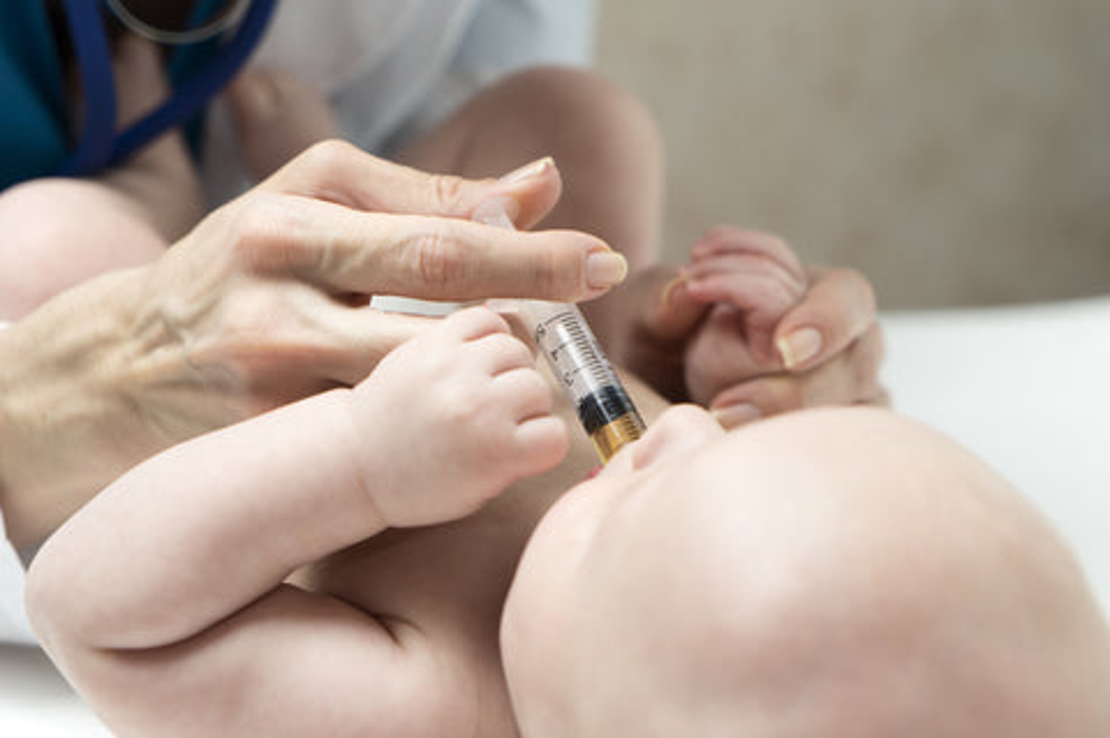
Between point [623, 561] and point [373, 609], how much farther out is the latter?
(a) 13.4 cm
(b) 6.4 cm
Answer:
(b)
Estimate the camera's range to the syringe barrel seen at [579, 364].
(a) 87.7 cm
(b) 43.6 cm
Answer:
(b)
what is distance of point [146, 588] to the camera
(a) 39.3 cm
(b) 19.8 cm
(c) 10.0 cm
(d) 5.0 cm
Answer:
(a)
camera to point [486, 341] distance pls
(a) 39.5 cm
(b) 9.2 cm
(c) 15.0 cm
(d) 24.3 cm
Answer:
(a)
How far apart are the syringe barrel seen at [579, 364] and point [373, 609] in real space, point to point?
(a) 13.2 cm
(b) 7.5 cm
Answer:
(b)
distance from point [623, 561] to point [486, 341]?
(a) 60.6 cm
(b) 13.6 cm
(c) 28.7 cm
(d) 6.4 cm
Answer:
(d)
